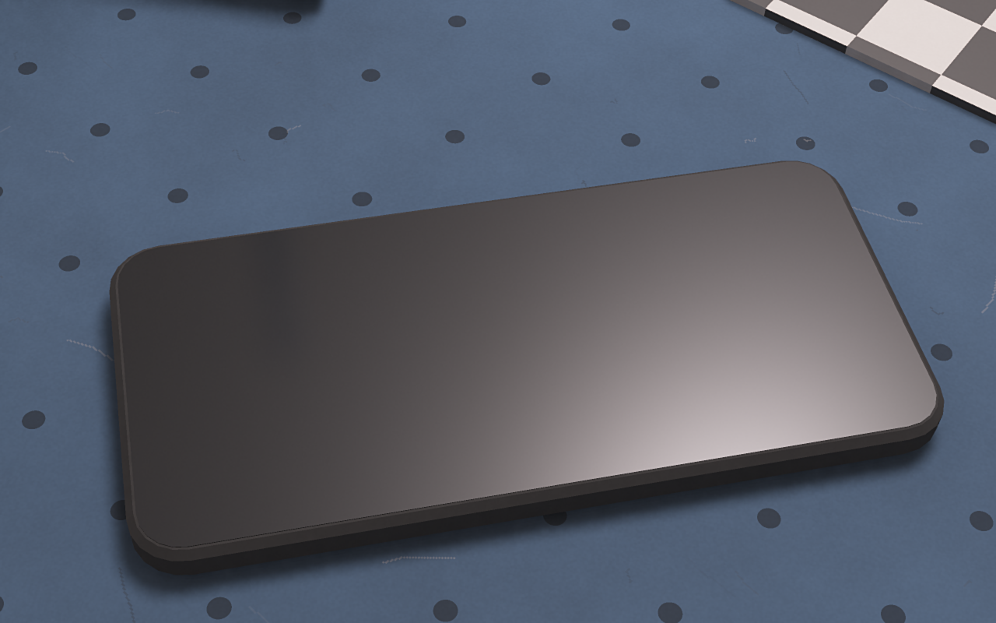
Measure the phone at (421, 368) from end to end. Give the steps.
True size: about 16.0 cm
Opposite edges: (119, 419), (892, 290)
Size in the image = sqrt((892 - 119)^2 + (419 - 290)^2) = 784 px
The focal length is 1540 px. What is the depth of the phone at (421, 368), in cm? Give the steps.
Depth = focal length * true size / size in the image = 1540 * 16.0 / 784 = 31.4 cm
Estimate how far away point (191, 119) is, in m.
0.362
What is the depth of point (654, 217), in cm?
33.5
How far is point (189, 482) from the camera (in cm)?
28.8
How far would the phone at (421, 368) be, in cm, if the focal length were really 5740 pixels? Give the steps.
Depth = focal length * true size / size in the image = 5740 * 16.0 / 784 = 117.1 cm
